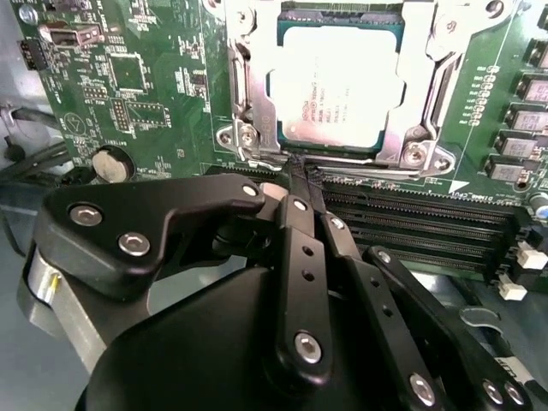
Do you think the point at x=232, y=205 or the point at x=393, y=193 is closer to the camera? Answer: the point at x=232, y=205
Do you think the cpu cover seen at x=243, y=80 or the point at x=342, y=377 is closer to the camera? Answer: the point at x=342, y=377
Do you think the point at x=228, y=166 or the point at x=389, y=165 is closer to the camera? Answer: the point at x=389, y=165
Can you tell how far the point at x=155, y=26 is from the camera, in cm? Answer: about 13.6 centimetres
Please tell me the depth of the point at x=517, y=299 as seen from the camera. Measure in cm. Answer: about 14.7 centimetres
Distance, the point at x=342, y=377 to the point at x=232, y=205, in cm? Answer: about 5.5 centimetres
